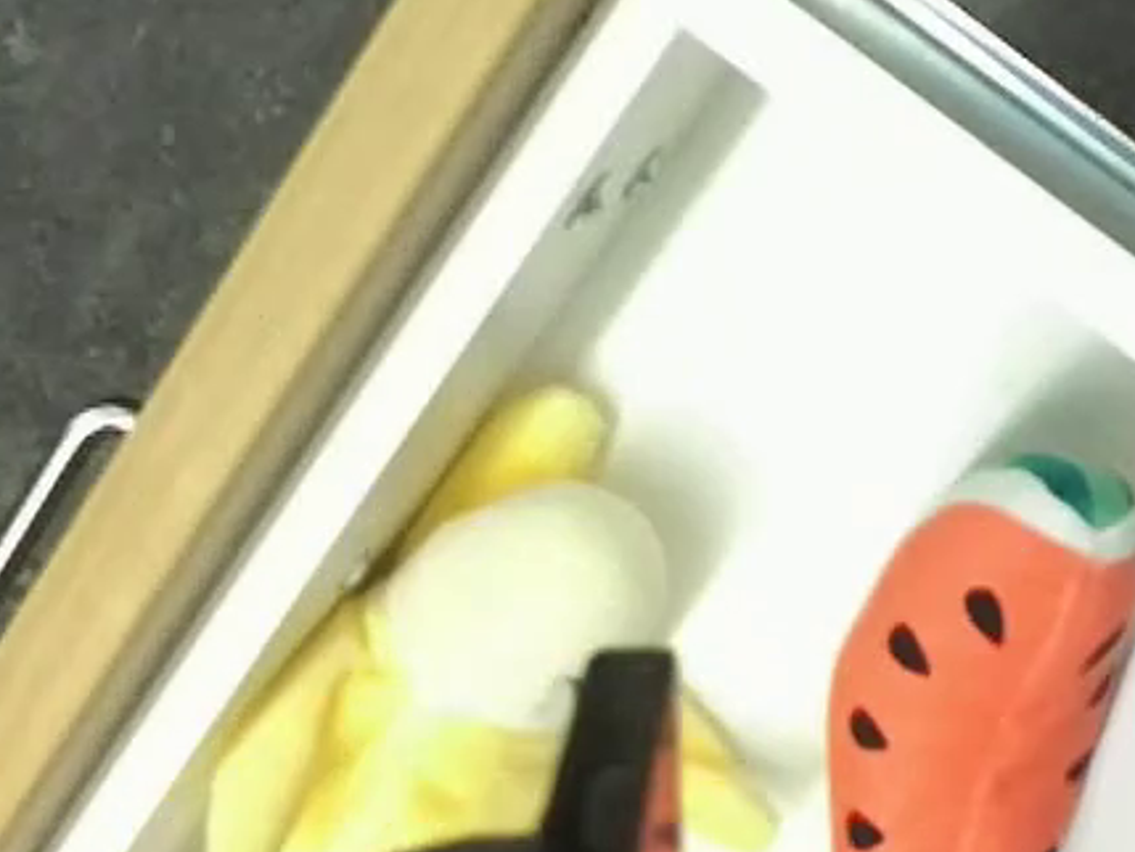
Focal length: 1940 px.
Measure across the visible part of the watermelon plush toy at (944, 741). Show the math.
Actual size ≈ 5.4 cm
Edges: (831, 702), (1081, 788)
Size in the image = √((1081 − 831)² + (788 − 702)²) = 264 px
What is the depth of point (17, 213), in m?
1.20
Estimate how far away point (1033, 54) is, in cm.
108.0
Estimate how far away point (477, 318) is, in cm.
31.0
